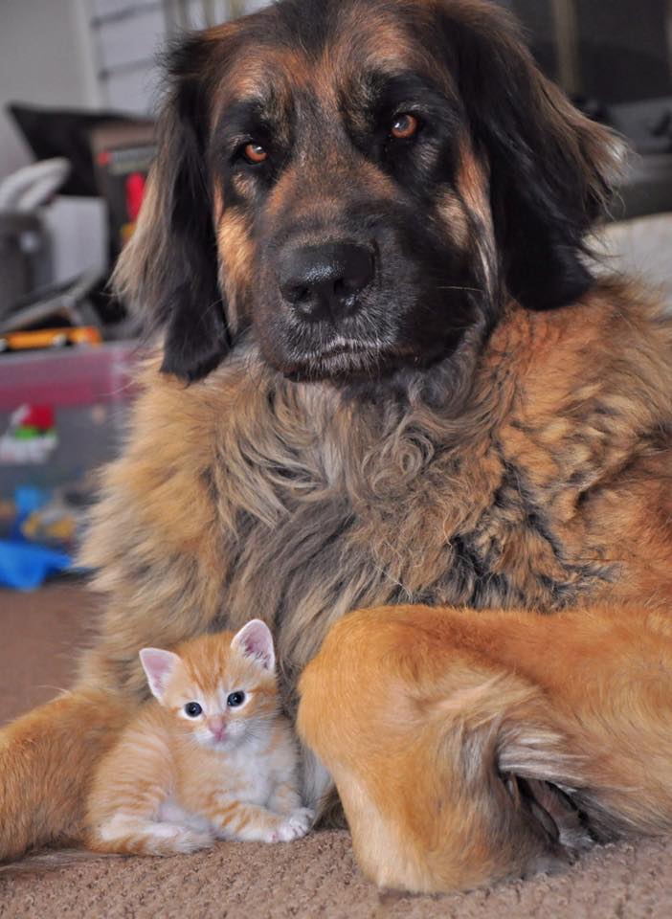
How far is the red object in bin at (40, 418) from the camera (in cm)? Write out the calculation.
Endpoints: (21, 421), (55, 421)
Actual size ≈ 11.2 cm
Size in pixels = 55 − 21 = 34 px
Focal length ≈ 1060 px
Distance = focal length × actual size / size in pixels = 1060 × 11.2 / 34 = 349.2 cm
